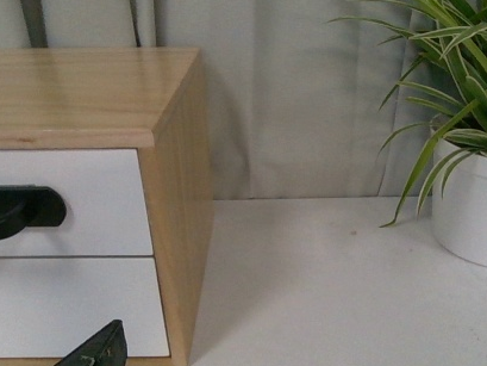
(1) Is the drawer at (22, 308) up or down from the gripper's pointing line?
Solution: It's down.
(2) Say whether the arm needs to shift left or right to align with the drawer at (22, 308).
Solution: Hmm, left.
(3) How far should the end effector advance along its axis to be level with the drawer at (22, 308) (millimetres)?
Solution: Still 195 millimetres.
